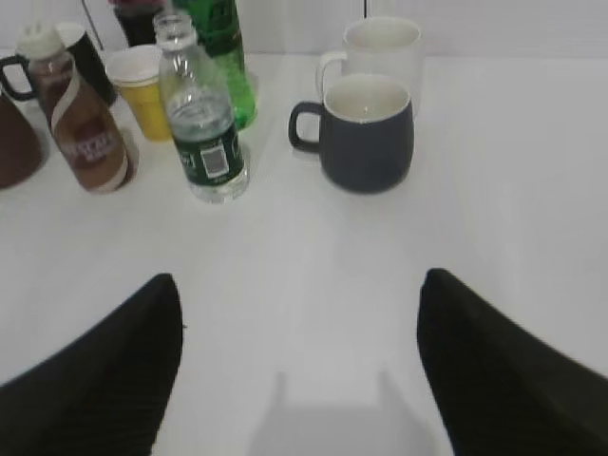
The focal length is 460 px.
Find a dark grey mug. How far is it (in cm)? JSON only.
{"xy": [364, 146], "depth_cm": 38.8}
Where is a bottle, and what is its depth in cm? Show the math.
Position in the image: (195, 95)
Edge pixels: (166, 115), (229, 96)
Size in pixels = √((229 - 166)² + (115 - 96)²) = 66 px
Actual size ≈ 5.3 cm
Depth = focal length · actual size / size in pixels = 460 · 5.3 / 66 = 36.9 cm
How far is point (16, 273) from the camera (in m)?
0.40
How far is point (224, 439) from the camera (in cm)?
29.7
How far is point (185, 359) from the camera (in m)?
0.34
